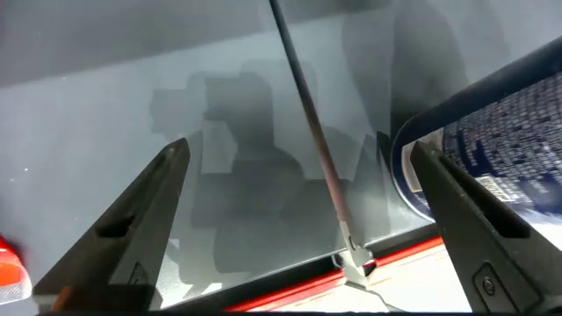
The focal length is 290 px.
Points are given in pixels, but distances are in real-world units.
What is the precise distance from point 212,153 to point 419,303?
0.142 metres

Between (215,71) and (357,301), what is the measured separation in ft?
0.489

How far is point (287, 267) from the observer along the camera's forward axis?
14.3 centimetres

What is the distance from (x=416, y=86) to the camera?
0.169 m

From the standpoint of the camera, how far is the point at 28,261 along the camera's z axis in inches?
5.25

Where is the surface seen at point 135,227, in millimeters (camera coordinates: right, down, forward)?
(-40, 17, 79)

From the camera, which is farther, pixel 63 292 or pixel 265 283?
pixel 265 283

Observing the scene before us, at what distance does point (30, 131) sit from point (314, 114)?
0.487 feet

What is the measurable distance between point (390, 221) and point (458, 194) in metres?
0.064

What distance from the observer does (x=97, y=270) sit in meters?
0.067

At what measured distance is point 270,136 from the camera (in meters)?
0.156

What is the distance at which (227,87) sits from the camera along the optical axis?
0.159 metres

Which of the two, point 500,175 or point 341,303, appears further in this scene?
point 341,303

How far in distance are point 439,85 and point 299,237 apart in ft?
0.402

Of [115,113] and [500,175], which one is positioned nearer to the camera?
[500,175]

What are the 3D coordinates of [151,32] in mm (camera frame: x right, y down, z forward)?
(-74, -77, 163)

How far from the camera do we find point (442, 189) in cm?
10.2

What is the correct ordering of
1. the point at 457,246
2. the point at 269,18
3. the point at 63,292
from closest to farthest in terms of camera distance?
the point at 63,292
the point at 457,246
the point at 269,18

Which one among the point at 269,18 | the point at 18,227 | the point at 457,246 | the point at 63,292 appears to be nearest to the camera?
the point at 63,292

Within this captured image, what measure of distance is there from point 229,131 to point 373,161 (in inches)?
3.15

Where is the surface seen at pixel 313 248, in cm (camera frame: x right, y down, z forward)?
(1.7, 4.2, 14.6)

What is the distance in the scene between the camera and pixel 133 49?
0.523ft

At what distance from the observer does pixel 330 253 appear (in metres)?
0.147
